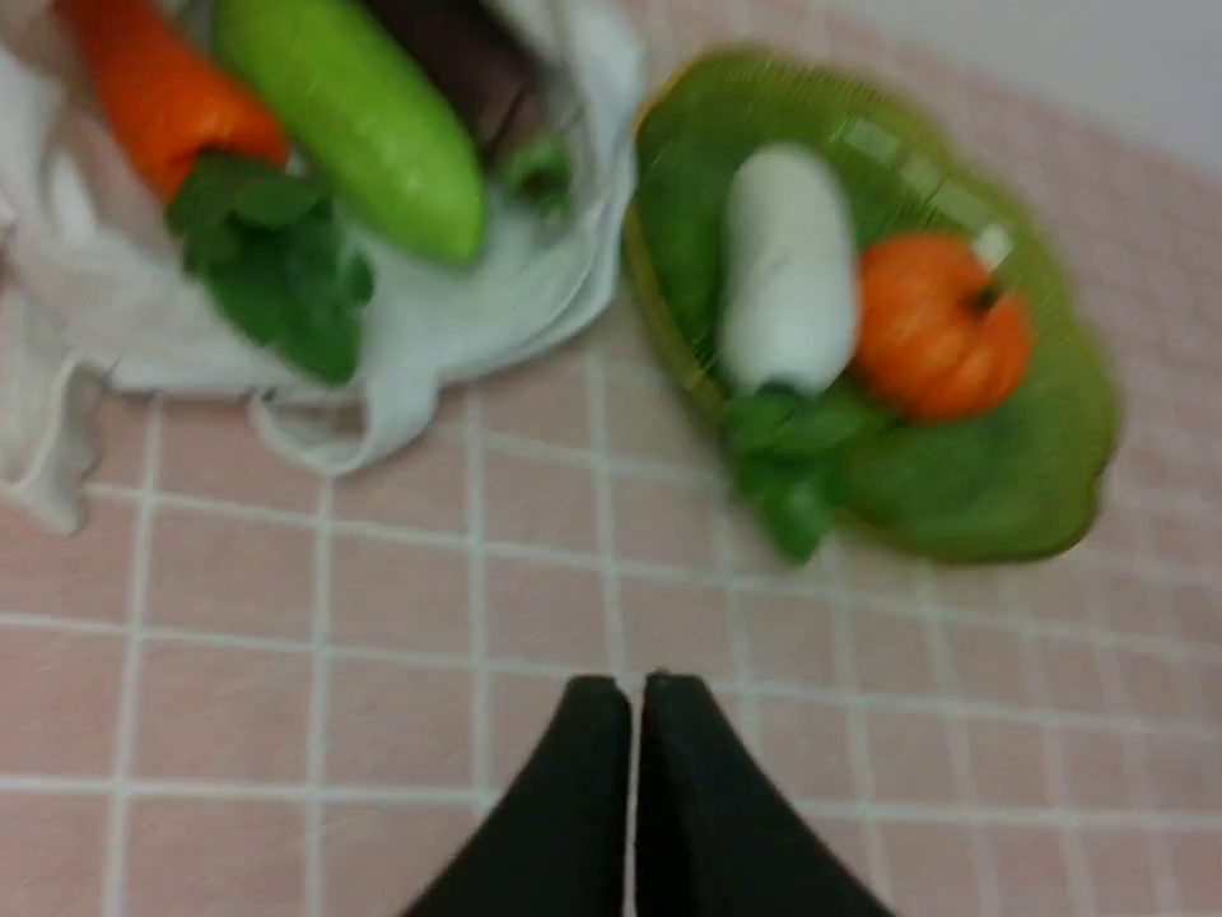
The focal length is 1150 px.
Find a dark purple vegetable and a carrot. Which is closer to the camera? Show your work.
Dark purple vegetable: at (477, 65), depth ≈ 34.6 cm
Carrot: at (178, 106), depth ≈ 26.8 cm
Depths: 26.8 < 34.6
Answer: carrot
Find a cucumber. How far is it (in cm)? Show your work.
Pixel: (308, 49)
Endpoints: (312, 158), (419, 69)
Size in pixels = sqrt((419 - 312)^2 + (158 - 69)^2) = 139 px
True size ≈ 4.3 cm
Depth = focal length * true size / size in pixels = 1150 * 4.3 / 139 = 35.6 cm
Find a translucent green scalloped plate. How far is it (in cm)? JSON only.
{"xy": [970, 492], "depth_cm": 46.7}
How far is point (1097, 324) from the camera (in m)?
0.627
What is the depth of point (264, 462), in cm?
32.4
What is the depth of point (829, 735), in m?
0.397
